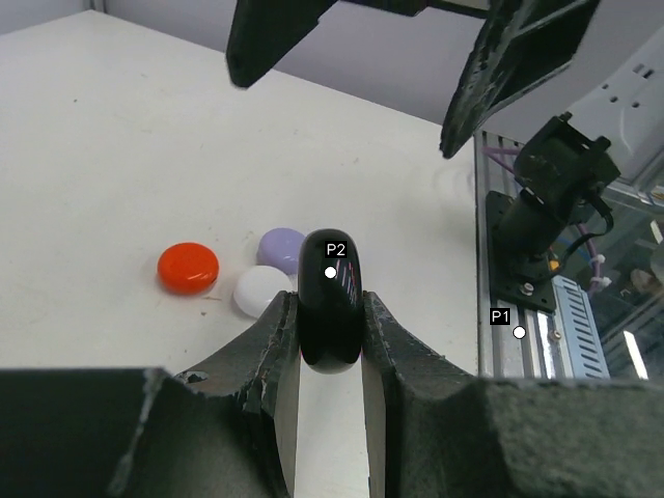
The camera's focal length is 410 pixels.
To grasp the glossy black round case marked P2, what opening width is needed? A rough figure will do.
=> Approx. 2 cm
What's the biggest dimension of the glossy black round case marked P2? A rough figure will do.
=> Approx. 5 cm
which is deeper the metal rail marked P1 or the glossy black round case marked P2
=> The metal rail
